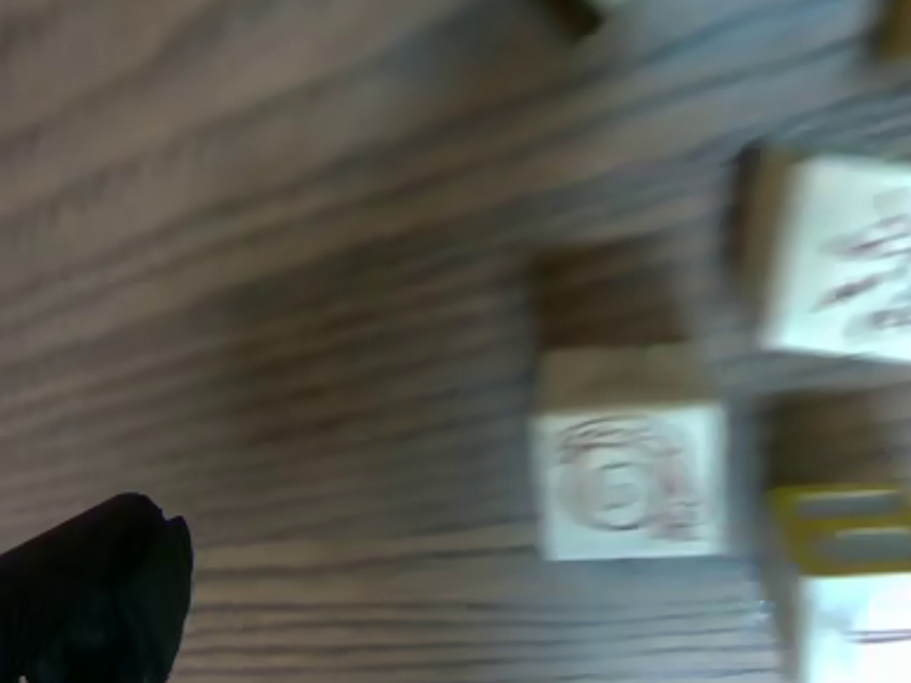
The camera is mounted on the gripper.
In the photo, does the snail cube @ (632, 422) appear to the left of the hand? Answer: no
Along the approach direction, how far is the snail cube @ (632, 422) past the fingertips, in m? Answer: 0.032
